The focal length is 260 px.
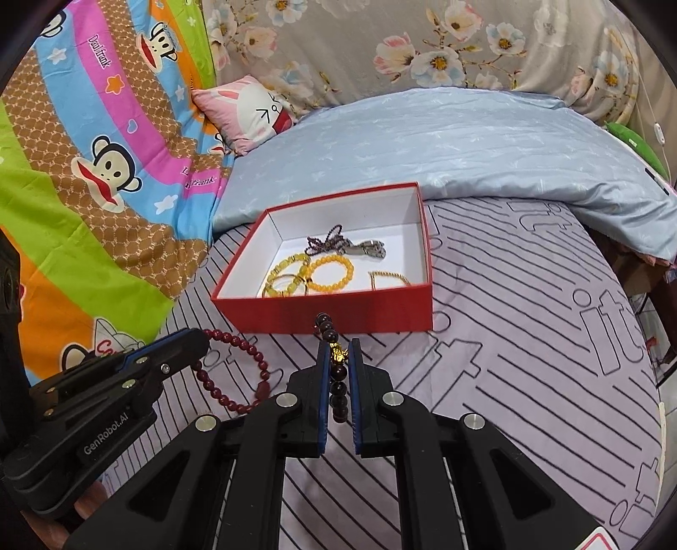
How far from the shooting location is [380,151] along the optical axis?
49.9cm

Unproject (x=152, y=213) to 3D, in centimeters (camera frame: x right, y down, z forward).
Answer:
(-42.8, -16.2, 46.9)

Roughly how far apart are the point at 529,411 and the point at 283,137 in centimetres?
100.6

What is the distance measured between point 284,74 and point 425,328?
1168 millimetres

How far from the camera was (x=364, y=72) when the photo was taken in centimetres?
81.2

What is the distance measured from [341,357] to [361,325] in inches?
5.11

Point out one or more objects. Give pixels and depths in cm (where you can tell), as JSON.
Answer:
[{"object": "pink rabbit cushion", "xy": [250, 110], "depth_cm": 79.0}, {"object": "dark bead bracelet", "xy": [334, 360]}, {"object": "cartoon monkey blanket", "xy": [85, 178]}, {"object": "light blue quilt", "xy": [466, 144], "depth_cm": 44.4}]

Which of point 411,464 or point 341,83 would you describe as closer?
point 411,464

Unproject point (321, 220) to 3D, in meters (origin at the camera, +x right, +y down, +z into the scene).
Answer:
(-0.028, -0.096, 0.384)

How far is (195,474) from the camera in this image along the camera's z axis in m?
0.043

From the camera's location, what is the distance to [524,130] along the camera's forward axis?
46.2 centimetres

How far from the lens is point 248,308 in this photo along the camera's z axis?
260mm

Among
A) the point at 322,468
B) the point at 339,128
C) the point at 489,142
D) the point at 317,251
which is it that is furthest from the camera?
the point at 339,128

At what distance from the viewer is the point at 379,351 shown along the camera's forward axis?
0.792 ft

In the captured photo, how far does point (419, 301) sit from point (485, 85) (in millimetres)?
1126

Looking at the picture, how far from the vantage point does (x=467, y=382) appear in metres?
0.195

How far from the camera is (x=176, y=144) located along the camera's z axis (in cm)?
60.6

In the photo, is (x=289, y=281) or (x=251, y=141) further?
(x=251, y=141)
